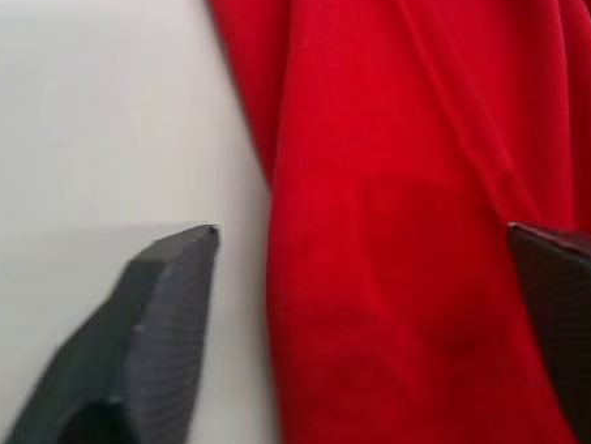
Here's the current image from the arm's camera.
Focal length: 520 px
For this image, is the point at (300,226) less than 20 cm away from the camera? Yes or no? yes
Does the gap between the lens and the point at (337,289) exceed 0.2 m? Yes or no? no
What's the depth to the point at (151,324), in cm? 6.7 cm
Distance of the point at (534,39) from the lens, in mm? 147 mm
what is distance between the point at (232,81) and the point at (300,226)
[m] 0.054 m
